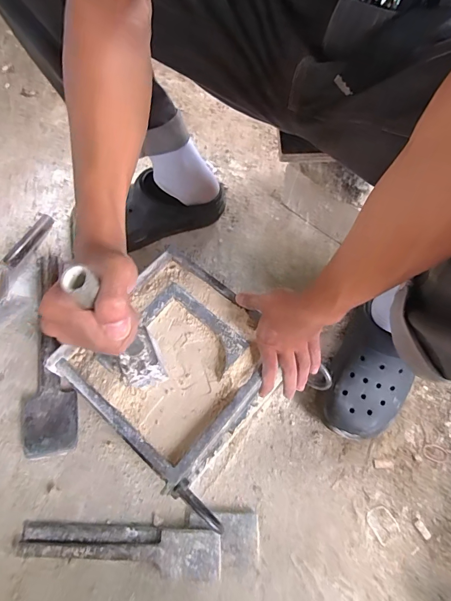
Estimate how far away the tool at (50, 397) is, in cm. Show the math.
Edges: (47, 255), (47, 456)
True size parallel to the image plane ≈ 33.4 cm
Apparent size = 456 - 255 = 201 px
Focal length ≈ 370 px
Distance = focal length * true size / apparent size = 370 * 33.4 / 201 = 61.5 cm
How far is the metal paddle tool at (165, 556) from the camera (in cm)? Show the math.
Edges: (19, 542), (221, 558)
True size parallel to the image plane ≈ 27.3 cm
Apparent size = sqrt((221 - 19)^2 + (558 - 542)^2) = 203 px
Distance = focal length * true size / apparent size = 370 * 27.3 / 203 = 49.8 cm
